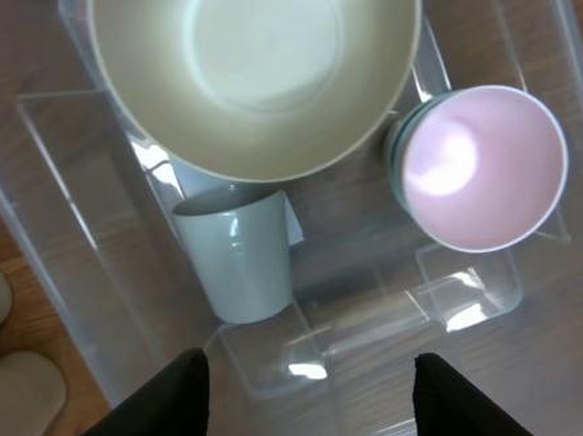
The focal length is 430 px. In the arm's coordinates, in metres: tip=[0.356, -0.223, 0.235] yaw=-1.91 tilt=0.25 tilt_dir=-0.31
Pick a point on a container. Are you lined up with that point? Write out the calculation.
Container: at (532, 312)
Spot straight below the gripper: (316, 197)
Error right in the image ~ 0.179 m
Error up in the image ~ -0.094 m
Image right, in the arm's axes = (cos(yaw), sin(yaw)) = (cos(-1.91), sin(-1.91)) = (-0.333, -0.943)
Image up, in the arm's axes = (-sin(yaw), cos(yaw)) = (0.943, -0.333)
Move = error right * image right + error up * image up = 0.179 * (-0.333, -0.943) + (-0.094) * (0.943, -0.333) = (-0.148, -0.137) m
New position = tip + move = (0.356, -0.223) + (-0.148, -0.137) = (0.208, -0.360) m
Distance to move = sqrt((-0.148)**2 + (-0.137)**2) = 0.202 m
Lined up (within 0.02 m)? 0.202 >= 0.02, so no
